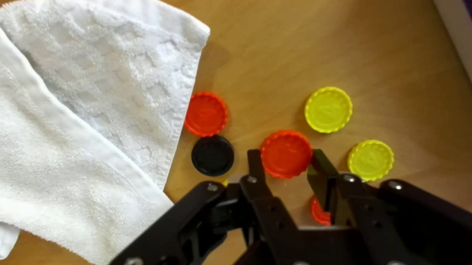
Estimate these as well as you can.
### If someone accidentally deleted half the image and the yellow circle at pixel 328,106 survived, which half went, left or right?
Left

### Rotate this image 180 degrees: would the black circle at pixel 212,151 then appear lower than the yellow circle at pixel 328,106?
No

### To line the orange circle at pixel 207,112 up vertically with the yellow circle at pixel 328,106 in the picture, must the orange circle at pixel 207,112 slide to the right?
Yes

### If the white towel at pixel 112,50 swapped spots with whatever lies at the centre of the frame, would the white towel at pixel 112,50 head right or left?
Right

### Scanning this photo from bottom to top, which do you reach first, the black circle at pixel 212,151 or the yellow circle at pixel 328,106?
The black circle

